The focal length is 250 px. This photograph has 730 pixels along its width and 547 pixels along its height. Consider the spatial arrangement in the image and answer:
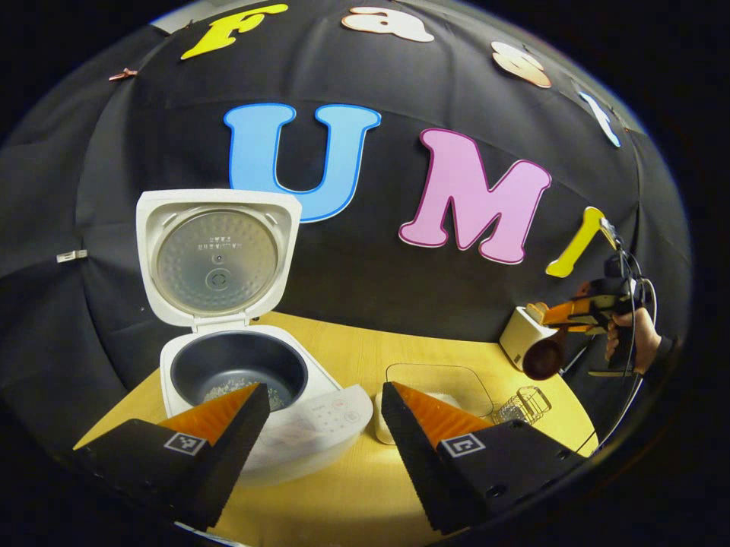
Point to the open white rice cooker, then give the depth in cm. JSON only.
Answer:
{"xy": [244, 372], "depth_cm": 38.3}

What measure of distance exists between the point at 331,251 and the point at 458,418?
0.504 m

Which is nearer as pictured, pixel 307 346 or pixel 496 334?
pixel 307 346

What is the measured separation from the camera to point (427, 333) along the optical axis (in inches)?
28.34

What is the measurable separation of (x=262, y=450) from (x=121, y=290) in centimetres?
70.9

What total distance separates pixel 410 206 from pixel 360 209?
0.356 ft

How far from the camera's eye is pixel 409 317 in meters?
0.683

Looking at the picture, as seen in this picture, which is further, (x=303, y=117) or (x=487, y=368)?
(x=487, y=368)

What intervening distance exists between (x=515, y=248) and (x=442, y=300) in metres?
0.259

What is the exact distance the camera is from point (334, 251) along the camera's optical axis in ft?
1.841

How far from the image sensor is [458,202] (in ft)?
1.599

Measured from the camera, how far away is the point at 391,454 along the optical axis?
31.9 cm

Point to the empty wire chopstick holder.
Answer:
(522, 405)

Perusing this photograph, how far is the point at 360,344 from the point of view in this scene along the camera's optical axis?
663mm

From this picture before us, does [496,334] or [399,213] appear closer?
[399,213]

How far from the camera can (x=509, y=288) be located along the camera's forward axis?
2.049ft

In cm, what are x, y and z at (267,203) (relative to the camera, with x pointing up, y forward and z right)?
(11.4, 31.3, -13.6)

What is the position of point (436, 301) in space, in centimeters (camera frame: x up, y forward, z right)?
(-8.7, 64.9, 19.8)

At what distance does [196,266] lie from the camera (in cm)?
29.2

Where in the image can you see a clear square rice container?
(441, 380)
